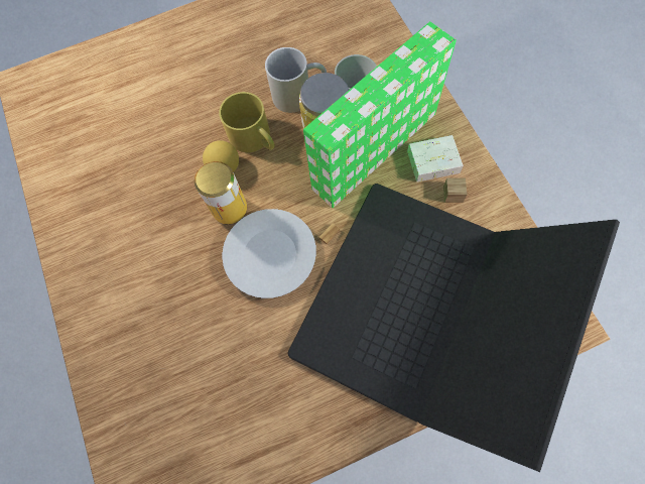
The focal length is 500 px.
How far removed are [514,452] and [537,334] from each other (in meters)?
0.161

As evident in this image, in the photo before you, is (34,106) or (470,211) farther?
(34,106)

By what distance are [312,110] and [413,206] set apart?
24.8 cm

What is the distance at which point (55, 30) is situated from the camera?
2.050m

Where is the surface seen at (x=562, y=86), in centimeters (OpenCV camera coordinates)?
(89.0, -57.7, 184.5)

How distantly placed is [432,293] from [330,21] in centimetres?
63.1

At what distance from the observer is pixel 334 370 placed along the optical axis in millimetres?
805

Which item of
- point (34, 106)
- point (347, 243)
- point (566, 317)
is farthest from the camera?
point (34, 106)

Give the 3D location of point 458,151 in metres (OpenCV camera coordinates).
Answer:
(0.249, -0.166, 0.916)

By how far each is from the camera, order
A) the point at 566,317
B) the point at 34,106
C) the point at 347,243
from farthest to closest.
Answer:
the point at 34,106 > the point at 347,243 > the point at 566,317

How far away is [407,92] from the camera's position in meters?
0.793

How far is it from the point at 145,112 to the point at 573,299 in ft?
2.782

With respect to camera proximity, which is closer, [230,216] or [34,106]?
[230,216]

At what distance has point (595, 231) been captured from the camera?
0.703 metres

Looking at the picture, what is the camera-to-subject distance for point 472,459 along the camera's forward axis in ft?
4.662

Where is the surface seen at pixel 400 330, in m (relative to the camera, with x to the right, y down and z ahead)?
(0.129, 0.146, 0.823)

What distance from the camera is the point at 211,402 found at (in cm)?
80.8

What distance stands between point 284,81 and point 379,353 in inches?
20.04

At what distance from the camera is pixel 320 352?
816 millimetres

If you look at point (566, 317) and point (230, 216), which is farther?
point (230, 216)

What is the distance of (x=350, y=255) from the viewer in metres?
0.872

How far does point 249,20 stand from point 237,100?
0.259 metres

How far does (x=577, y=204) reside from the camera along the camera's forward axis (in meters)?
1.679
